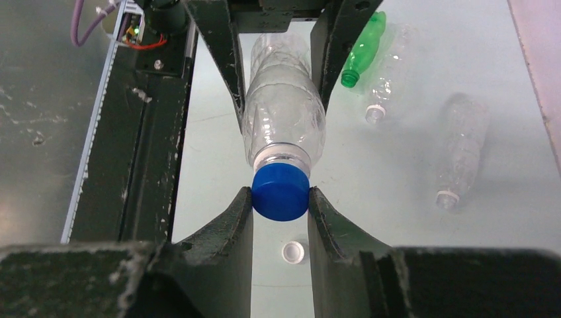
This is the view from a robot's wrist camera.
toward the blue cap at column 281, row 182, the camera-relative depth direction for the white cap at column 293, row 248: closer
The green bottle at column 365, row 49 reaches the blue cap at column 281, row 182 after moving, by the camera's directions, 14 centimeters left, 20 centimeters down and 36 centimeters back.
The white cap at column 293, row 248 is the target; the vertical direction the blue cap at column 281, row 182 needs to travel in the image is down.
